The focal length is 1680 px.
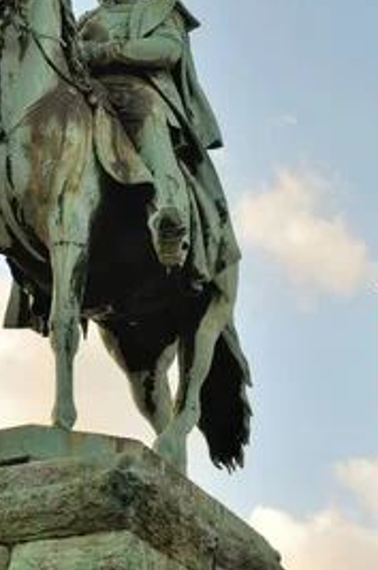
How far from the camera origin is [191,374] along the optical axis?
386 inches

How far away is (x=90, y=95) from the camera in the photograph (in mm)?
9146

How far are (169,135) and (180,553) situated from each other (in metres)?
2.61

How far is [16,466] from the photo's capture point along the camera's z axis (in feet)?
26.4

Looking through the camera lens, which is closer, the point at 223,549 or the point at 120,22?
the point at 223,549

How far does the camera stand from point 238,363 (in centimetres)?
1033

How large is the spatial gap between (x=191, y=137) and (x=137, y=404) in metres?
1.66

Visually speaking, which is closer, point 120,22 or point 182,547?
point 182,547

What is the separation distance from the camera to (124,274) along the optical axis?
9.54m

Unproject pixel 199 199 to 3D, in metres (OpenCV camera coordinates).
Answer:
(0.06, -0.50, 9.75)

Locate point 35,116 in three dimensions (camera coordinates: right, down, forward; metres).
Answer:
(-0.81, -0.89, 8.81)

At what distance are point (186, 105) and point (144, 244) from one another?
110 centimetres

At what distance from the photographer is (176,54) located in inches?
387

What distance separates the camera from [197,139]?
9.90 m

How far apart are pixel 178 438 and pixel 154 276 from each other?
0.92 m

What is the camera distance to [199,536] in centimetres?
824

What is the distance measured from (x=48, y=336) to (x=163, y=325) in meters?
0.77

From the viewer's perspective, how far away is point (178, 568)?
8.02 m

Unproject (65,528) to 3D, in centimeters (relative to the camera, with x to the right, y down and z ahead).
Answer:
(-56, 111, 772)

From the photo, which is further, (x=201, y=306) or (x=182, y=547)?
(x=201, y=306)

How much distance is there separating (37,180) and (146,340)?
1769 mm
